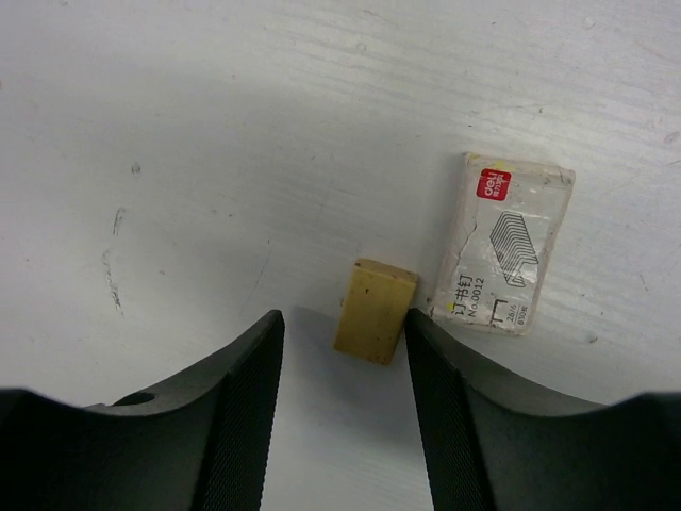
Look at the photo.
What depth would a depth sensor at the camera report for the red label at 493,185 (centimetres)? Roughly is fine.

12 centimetres

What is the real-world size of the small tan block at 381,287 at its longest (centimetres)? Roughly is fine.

3 centimetres

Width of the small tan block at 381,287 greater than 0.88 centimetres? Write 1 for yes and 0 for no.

1

